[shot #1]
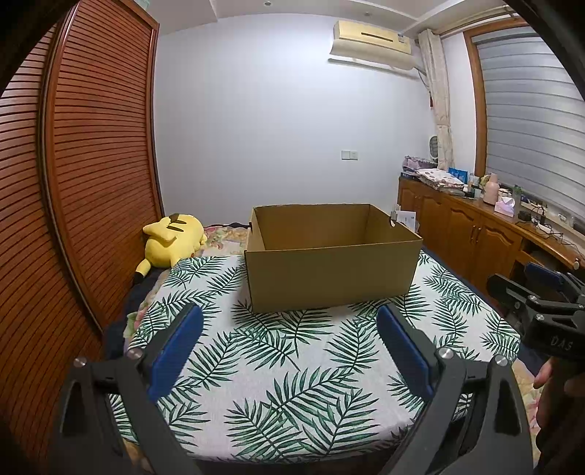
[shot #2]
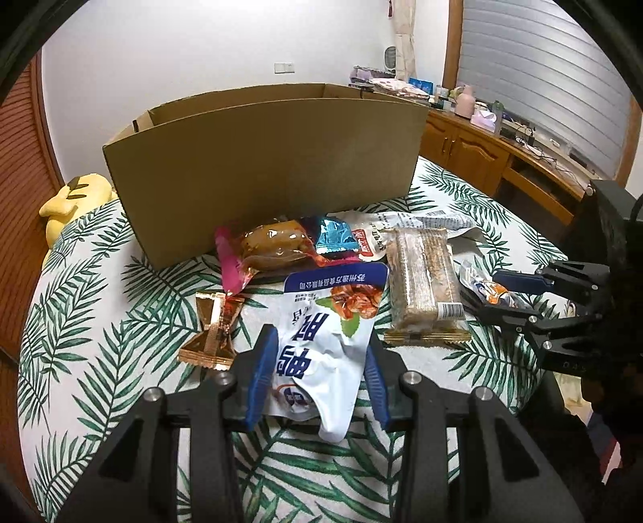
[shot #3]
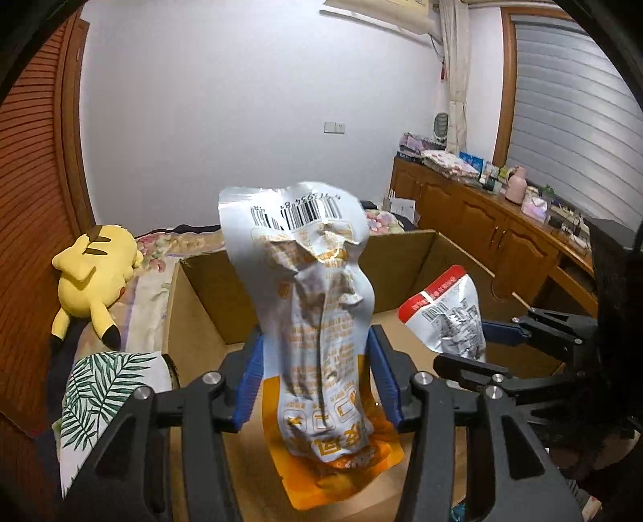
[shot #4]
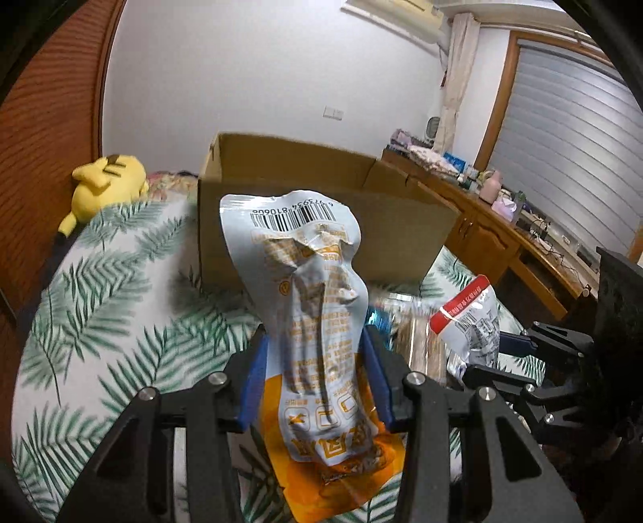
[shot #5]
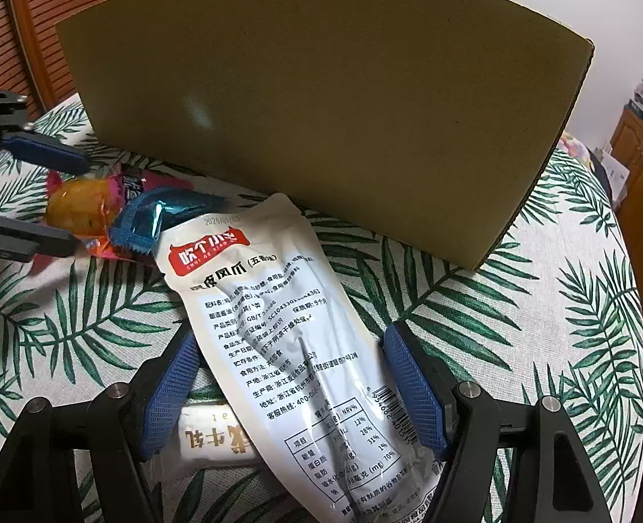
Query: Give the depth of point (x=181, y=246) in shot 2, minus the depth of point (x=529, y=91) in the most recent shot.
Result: 0.12 m
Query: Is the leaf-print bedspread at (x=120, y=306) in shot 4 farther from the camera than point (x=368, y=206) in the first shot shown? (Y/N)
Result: N
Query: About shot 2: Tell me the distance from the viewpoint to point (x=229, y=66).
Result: Around 1.29 m
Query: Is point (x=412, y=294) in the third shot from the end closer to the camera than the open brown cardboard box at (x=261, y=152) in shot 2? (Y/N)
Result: N
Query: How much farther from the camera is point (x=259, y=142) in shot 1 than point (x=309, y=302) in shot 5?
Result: 1.80 m
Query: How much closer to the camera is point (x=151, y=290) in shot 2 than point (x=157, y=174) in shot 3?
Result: 1.22 m
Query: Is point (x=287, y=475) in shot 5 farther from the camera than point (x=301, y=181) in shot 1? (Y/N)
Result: N
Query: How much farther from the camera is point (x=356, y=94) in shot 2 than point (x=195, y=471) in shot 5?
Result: 0.21 m
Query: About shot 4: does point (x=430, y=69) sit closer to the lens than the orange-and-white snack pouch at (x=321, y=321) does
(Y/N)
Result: N
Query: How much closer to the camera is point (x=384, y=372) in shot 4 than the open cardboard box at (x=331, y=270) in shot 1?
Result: 0.27 m
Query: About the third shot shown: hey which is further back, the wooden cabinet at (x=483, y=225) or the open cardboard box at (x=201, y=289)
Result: The wooden cabinet
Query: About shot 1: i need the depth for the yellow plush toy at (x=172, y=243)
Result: Around 0.93 m
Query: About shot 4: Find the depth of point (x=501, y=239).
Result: Around 1.14 m
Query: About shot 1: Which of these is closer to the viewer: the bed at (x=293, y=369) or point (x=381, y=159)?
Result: The bed at (x=293, y=369)
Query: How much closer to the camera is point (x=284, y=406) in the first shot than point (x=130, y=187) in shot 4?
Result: 0.49 m
